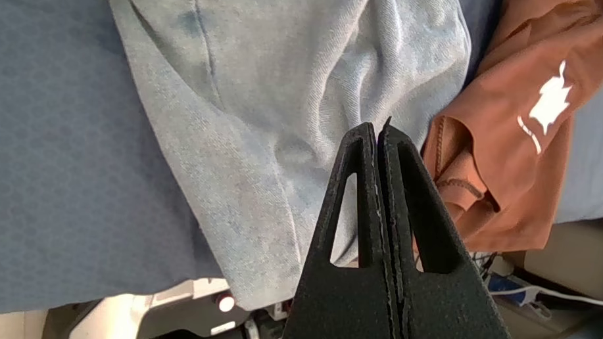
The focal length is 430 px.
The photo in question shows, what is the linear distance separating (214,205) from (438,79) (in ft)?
0.721

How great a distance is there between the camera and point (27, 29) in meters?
0.206

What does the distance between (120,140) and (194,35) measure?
6.9 centimetres

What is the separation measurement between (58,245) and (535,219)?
456 millimetres

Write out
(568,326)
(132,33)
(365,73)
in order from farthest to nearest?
(568,326)
(365,73)
(132,33)

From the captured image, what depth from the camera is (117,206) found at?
251mm

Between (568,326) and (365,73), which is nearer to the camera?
(365,73)

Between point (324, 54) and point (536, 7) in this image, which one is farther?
point (536, 7)

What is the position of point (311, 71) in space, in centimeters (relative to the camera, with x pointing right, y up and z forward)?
(0.6, 5.8, 25.2)

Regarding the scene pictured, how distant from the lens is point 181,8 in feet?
0.736

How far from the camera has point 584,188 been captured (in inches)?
23.92

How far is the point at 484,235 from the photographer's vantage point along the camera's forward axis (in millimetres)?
460

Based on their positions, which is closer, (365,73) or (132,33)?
(132,33)

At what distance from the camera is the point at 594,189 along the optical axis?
625 millimetres

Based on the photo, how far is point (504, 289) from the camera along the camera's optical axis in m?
1.421

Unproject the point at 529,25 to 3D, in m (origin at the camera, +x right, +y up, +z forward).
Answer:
(0.220, 0.139, 0.385)

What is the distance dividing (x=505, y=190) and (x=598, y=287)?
1076mm

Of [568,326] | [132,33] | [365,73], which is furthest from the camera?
[568,326]

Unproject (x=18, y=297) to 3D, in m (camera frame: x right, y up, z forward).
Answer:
(-0.160, -0.072, 0.256)

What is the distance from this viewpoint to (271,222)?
0.261 metres

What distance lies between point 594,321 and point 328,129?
1362 mm

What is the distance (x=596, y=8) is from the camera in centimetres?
40.3

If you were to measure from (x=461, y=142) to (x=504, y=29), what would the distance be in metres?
0.124
